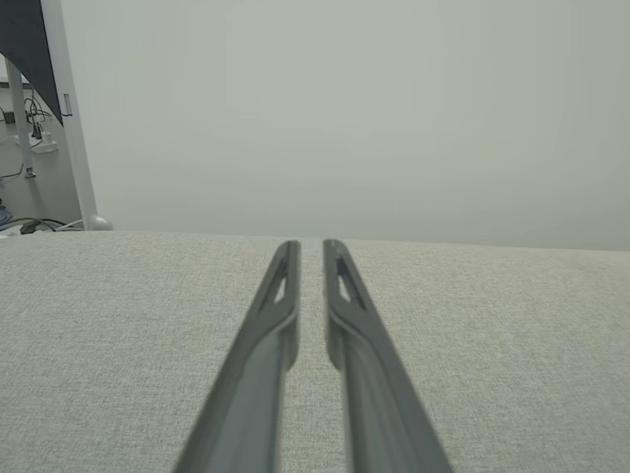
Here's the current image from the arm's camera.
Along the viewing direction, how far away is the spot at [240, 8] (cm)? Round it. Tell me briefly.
Relative to the camera, the spot at [240, 8] sits at a depth of 52 cm.

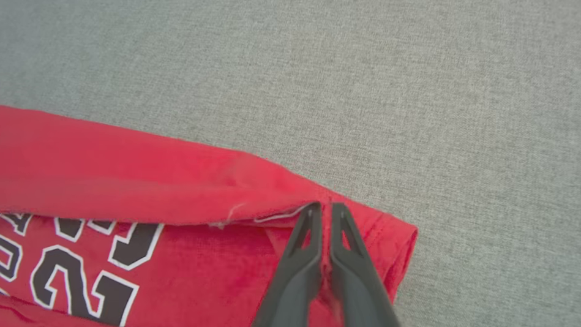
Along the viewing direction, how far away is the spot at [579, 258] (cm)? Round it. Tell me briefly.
Relative to the camera, the spot at [579, 258] sits at a depth of 13 cm.

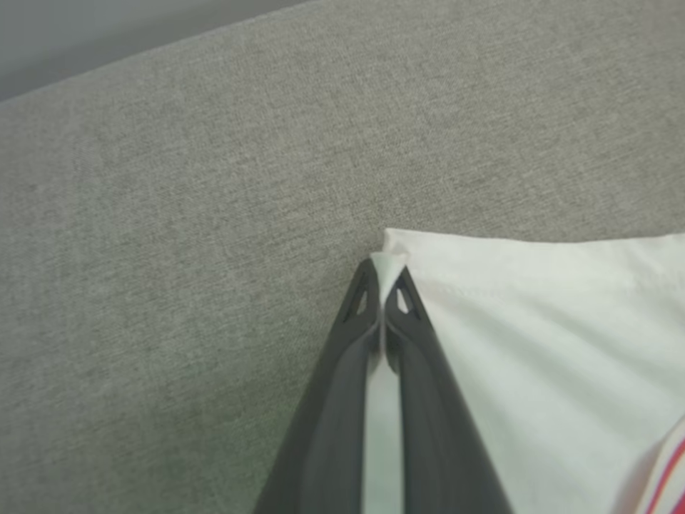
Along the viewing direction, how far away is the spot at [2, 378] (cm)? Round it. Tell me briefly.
Relative to the camera, the spot at [2, 378] sits at a depth of 11 cm.

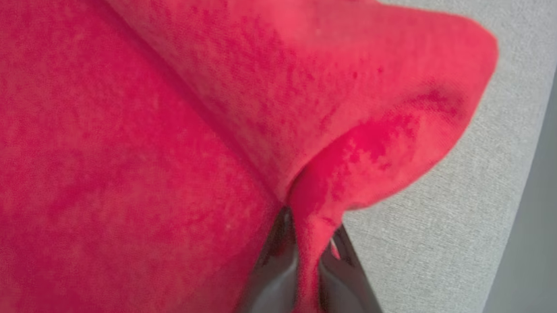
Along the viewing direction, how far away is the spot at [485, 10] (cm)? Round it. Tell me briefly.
Relative to the camera, the spot at [485, 10] sits at a depth of 20 cm.

